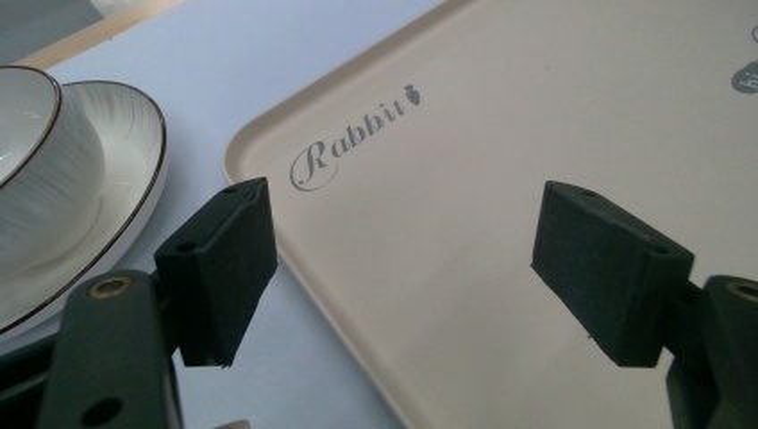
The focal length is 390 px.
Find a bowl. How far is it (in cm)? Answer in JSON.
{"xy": [50, 149], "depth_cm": 16.7}
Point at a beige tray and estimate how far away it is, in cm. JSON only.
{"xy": [578, 93], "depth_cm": 22.5}
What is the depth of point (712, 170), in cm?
18.5
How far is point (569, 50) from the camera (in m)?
0.247
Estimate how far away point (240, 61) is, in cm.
30.0
